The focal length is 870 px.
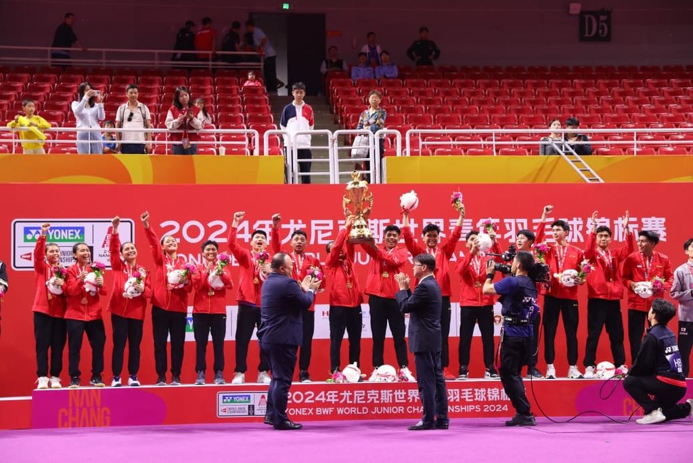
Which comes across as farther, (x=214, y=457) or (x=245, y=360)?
(x=245, y=360)

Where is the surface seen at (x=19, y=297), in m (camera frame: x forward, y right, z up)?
(10.02, -3.76, -0.76)

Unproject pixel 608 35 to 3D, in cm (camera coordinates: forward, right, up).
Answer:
(1903, 573, 427)

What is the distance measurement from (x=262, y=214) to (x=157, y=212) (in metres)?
1.24

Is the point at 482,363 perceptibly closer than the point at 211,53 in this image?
Yes

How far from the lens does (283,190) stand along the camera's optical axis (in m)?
10.5

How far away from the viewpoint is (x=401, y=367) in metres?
9.25

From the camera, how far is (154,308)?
9102 mm

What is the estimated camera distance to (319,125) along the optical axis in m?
15.9

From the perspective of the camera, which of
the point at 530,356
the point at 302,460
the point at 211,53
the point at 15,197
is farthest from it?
the point at 211,53

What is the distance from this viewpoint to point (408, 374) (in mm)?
9188

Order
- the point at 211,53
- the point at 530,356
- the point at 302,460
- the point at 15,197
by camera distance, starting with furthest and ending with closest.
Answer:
1. the point at 211,53
2. the point at 15,197
3. the point at 530,356
4. the point at 302,460

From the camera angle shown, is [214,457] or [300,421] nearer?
[214,457]

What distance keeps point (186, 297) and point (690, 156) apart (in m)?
6.84

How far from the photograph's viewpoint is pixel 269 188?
10.5 metres

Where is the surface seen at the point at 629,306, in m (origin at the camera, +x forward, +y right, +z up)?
(9.64, 3.13, -0.83)

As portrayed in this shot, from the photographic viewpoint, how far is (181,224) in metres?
10.4

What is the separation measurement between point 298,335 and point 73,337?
101 inches

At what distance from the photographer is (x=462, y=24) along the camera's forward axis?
1898 centimetres

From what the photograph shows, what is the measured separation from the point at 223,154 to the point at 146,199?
1675mm

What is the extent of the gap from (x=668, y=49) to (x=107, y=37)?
12043 millimetres

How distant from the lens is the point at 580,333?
34.9ft

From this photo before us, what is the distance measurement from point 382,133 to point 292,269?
99.3 inches
